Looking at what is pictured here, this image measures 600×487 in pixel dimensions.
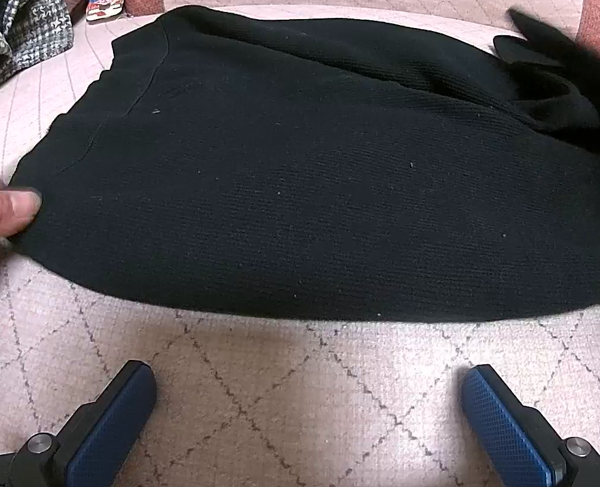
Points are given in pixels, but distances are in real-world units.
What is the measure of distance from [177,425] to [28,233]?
0.109 metres

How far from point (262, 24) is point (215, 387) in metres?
0.211

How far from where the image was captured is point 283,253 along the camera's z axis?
11.8cm

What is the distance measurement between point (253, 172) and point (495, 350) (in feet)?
0.357

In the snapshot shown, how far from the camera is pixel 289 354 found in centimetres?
10.9

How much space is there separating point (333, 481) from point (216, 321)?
63 mm

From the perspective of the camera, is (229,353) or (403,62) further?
(403,62)

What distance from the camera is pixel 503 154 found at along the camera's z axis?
0.148m

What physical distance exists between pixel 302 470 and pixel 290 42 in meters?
0.213

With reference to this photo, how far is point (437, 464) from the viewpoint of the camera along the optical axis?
84 millimetres

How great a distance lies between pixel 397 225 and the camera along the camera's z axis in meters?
0.123

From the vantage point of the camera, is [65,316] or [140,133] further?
[140,133]

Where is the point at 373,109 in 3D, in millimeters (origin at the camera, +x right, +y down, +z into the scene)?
(35, -64, 165)

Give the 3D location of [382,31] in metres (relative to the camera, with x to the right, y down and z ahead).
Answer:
(0.051, -0.134, 0.200)

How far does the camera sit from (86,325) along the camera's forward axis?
0.115 m

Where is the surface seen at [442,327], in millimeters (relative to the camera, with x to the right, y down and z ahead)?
(47, 27, 113)

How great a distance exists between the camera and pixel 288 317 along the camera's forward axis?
0.117m

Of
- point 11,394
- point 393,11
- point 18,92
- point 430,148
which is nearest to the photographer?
point 11,394

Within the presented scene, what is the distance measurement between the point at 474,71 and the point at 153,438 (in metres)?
0.249

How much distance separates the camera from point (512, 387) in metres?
0.097

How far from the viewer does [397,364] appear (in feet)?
0.345

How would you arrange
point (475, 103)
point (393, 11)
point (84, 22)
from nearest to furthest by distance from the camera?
point (475, 103) < point (393, 11) < point (84, 22)
